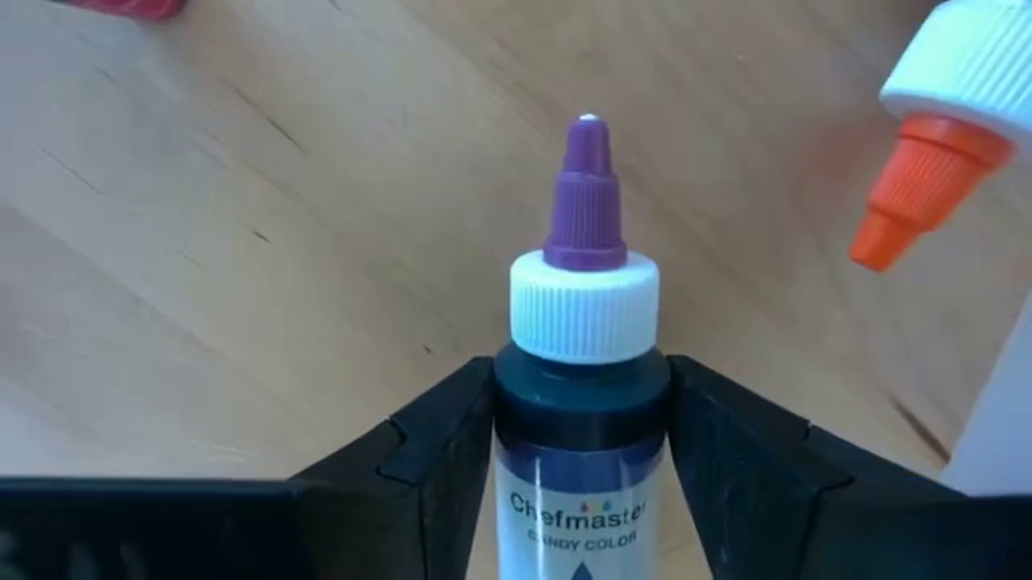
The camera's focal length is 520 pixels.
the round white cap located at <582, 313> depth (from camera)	8.6 centimeters
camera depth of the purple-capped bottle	9.0 centimeters
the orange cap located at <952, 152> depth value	7.6 centimeters
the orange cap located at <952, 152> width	1.3 centimeters
